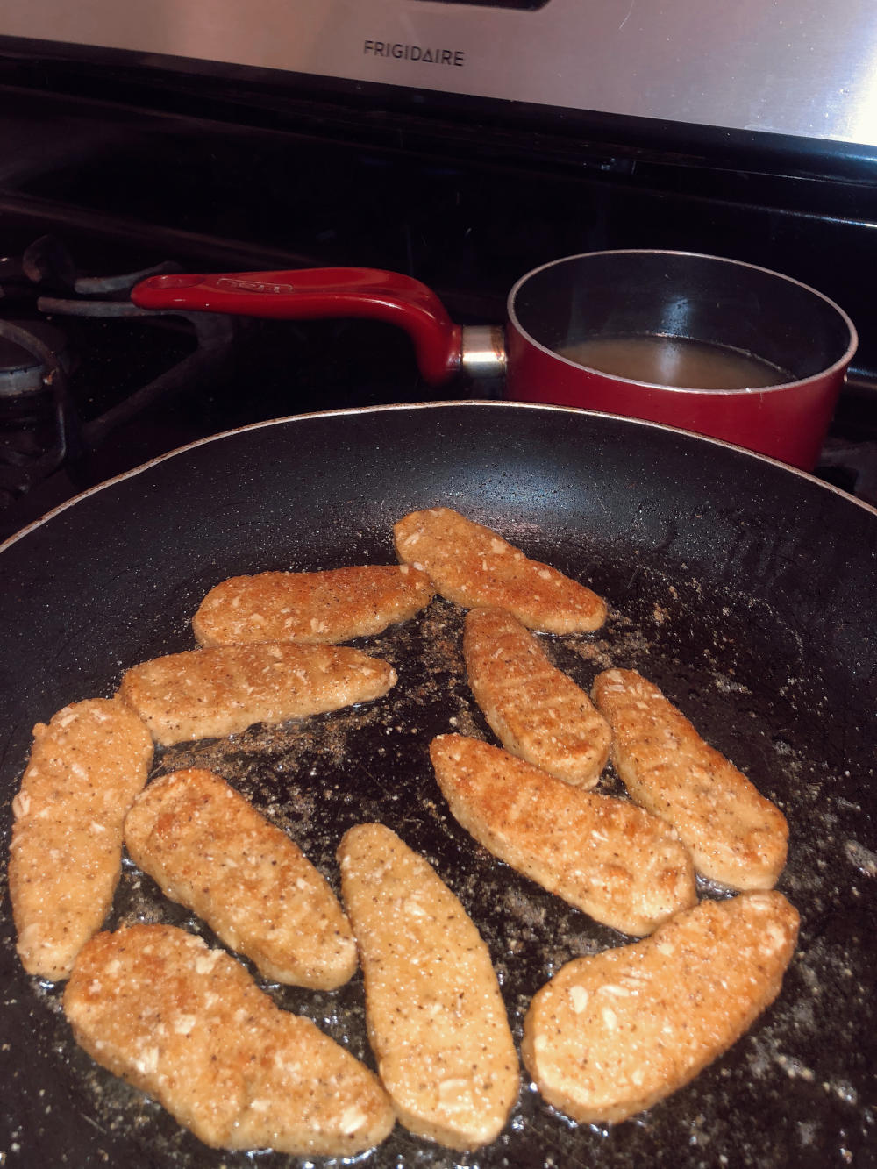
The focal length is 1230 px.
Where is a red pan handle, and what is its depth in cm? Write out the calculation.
Position in the image: (318, 302)
Endpoints: (136, 284), (459, 326)
Size in the image = sqrt((459 - 136)^2 + (326 - 284)^2) = 326 px
True size: about 14.5 cm
Distance = focal length * true size / size in the image = 1230 * 14.5 / 326 = 54.7 cm
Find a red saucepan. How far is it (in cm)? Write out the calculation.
Position in the image: (600, 338)
Endpoints: (139, 285), (845, 367)
Size in the image = sqrt((845 - 139)^2 + (367 - 285)^2) = 711 px
True size: about 32.1 cm
Distance = focal length * true size / size in the image = 1230 * 32.1 / 711 = 55.5 cm
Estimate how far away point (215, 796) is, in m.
0.41
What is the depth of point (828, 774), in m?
0.43
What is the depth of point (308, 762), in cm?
43.2
